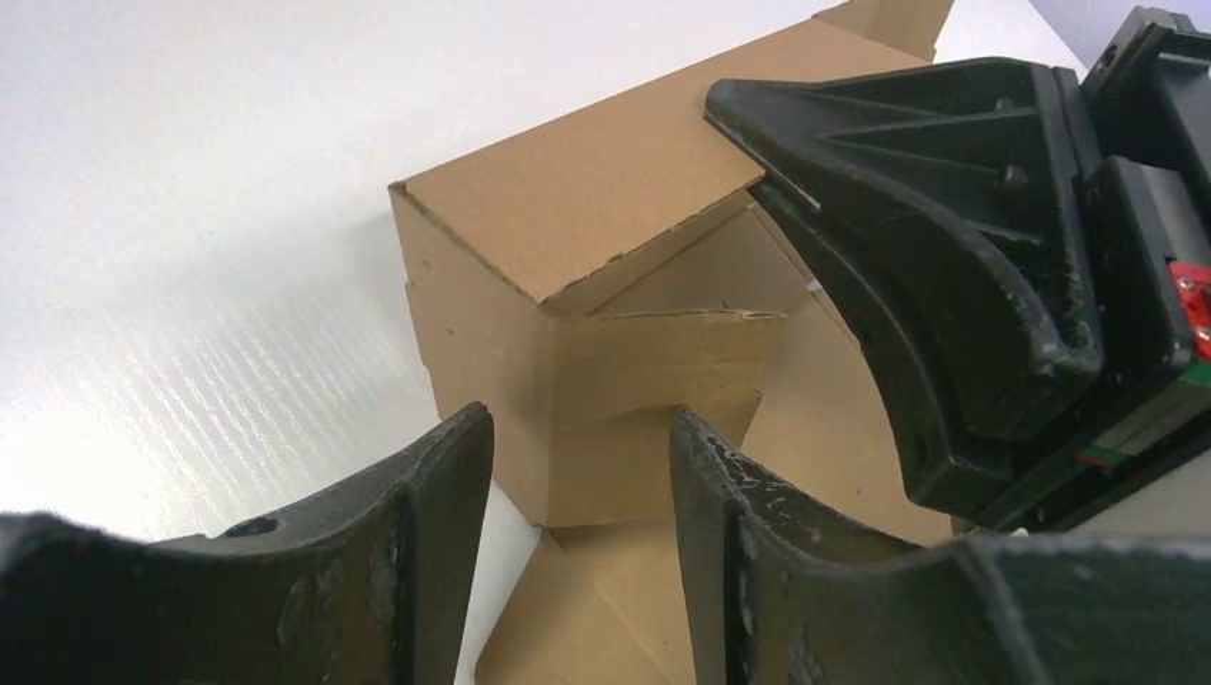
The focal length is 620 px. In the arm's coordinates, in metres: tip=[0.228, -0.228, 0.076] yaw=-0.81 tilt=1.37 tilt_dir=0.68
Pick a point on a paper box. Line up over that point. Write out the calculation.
Paper box: at (570, 227)
Spot straight below the gripper: (578, 418)
Error right in the image: about -0.014 m
Error up in the image: about 0.033 m
Image right, in the arm's axes = (cos(yaw), sin(yaw)) = (cos(-0.81), sin(-0.81)) = (0.689, -0.724)
Image up, in the arm's axes = (-sin(yaw), cos(yaw)) = (0.724, 0.689)
Move = error right * image right + error up * image up = -0.014 * (0.689, -0.724) + 0.033 * (0.724, 0.689) = (0.014, 0.033) m
New position = tip + move = (0.228, -0.228) + (0.014, 0.033) = (0.242, -0.195) m
Distance to move = sqrt(0.014^2 + 0.033^2) = 0.036 m
Already lined up (within 0.02 m)? 0.036 >= 0.02, so no
